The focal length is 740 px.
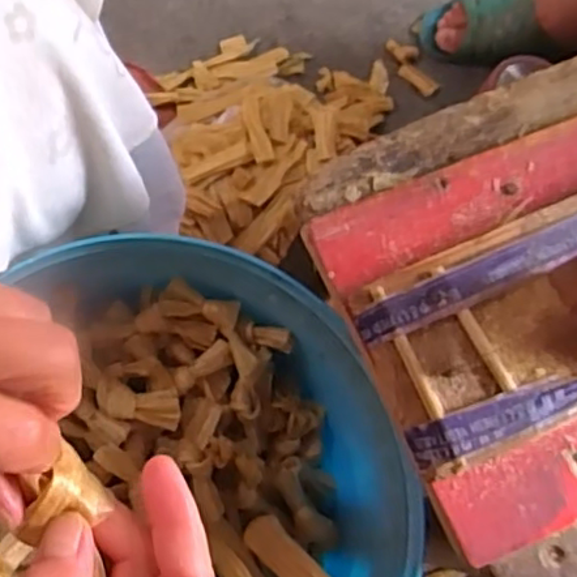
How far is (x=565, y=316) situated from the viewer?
1.149ft

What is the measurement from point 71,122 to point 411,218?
18.7 cm

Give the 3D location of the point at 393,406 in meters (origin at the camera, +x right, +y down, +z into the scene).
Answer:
(0.042, 0.053, 0.339)

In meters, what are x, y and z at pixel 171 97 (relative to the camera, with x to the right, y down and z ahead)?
(-0.136, -0.211, 0.822)

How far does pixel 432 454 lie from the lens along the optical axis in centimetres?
32.5

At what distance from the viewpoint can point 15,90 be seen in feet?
1.16

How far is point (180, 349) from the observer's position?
488mm

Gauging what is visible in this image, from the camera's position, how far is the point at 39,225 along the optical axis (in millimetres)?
410

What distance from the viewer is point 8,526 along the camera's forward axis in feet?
0.78

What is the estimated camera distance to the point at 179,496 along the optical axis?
242mm

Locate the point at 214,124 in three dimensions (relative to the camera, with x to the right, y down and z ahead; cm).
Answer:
(-8.4, -17.1, 78.5)

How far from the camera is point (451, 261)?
344mm

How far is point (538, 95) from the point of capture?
415mm
